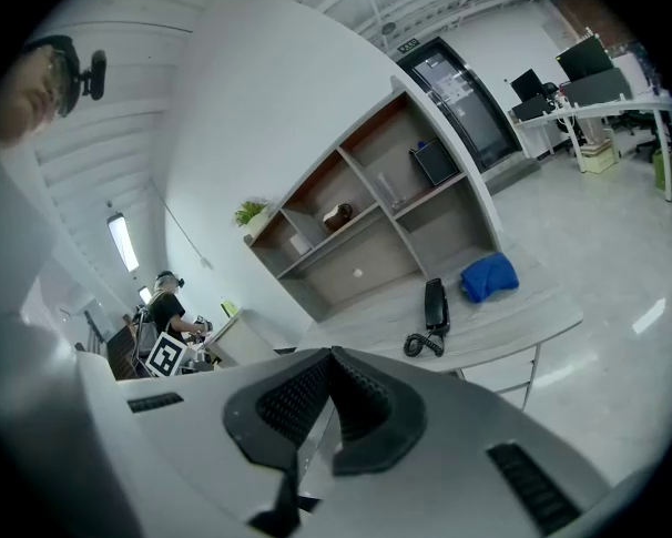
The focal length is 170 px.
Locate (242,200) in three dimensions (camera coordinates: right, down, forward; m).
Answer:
(-0.575, -0.422, 0.906)

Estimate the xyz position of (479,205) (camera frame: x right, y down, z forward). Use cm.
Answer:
(41.9, -18.4, 38.3)

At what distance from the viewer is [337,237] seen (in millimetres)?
732

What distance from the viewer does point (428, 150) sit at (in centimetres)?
38.3

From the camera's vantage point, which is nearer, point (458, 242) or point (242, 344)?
point (458, 242)

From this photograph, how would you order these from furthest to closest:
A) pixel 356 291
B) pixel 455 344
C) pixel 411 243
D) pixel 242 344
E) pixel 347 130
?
pixel 242 344
pixel 356 291
pixel 411 243
pixel 347 130
pixel 455 344

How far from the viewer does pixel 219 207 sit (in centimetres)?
101.7

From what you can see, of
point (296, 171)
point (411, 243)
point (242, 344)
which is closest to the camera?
point (411, 243)

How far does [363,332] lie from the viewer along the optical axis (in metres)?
0.598

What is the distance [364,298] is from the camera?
79.2 cm

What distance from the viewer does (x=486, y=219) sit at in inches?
15.27

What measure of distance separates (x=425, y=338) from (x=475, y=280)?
0.666ft

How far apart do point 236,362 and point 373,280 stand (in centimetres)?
127.2

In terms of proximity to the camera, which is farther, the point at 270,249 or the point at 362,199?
the point at 270,249

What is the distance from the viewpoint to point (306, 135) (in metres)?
0.603

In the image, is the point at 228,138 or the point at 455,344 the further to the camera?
the point at 228,138

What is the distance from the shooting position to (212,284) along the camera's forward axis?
1.638 metres

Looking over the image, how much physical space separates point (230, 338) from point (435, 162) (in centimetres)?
165.7

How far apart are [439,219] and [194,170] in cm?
161.4

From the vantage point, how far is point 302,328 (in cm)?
136.6

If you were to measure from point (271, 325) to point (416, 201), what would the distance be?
1593 millimetres

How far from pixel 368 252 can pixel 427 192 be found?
354 mm

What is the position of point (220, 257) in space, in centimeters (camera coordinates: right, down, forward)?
(-102.7, -9.7, 130.9)
